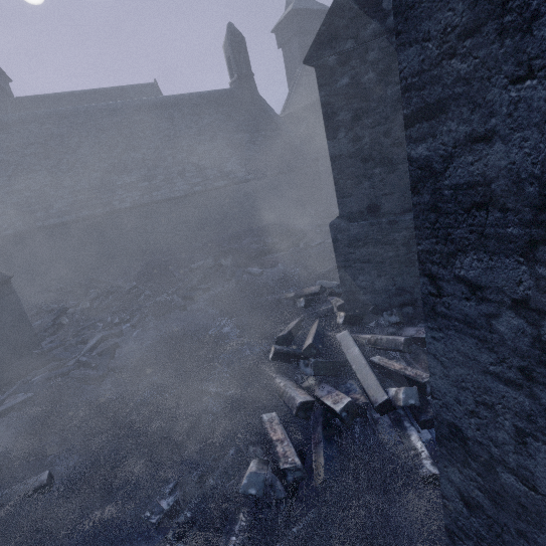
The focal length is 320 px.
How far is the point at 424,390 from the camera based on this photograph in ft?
13.5

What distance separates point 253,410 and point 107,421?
231 cm

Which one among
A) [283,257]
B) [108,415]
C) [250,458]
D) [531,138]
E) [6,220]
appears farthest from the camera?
[6,220]

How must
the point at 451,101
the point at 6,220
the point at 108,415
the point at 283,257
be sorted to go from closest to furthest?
1. the point at 451,101
2. the point at 108,415
3. the point at 283,257
4. the point at 6,220

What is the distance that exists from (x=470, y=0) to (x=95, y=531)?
5.06 metres

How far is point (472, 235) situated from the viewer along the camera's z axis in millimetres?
1351

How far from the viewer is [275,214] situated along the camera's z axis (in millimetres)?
19453

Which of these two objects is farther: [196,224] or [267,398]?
[196,224]

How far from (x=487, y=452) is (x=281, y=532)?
1882 millimetres

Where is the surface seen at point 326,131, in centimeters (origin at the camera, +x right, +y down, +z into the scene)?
(85, -224, 495)

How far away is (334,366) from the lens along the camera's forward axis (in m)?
4.72

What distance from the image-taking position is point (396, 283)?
5.35 meters

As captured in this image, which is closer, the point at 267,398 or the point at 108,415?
the point at 267,398

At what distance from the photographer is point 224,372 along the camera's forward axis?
563 cm

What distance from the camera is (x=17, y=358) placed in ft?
24.1

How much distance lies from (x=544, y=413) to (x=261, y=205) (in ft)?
60.2

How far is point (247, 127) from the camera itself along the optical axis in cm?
2066

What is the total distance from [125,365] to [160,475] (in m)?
3.37

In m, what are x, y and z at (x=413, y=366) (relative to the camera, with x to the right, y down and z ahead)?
(2.15, 1.41, 4.88)

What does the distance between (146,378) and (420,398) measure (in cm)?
462

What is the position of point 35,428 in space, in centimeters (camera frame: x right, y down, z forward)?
(-369, 241, 528)

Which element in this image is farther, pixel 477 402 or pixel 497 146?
pixel 477 402

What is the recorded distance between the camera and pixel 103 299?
35.2 ft
